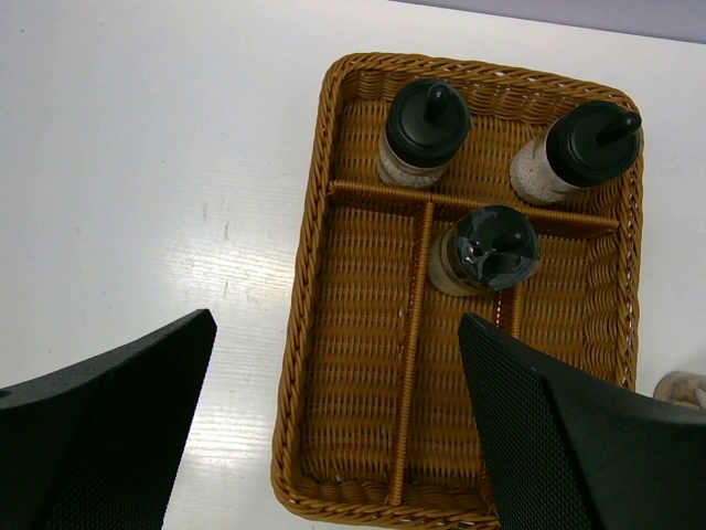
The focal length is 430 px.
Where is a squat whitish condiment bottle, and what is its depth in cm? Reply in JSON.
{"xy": [589, 146], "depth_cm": 31.9}
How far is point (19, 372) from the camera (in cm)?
39.5
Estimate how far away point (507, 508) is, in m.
0.10
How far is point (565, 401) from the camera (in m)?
0.08
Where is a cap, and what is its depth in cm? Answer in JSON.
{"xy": [427, 126], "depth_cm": 31.5}
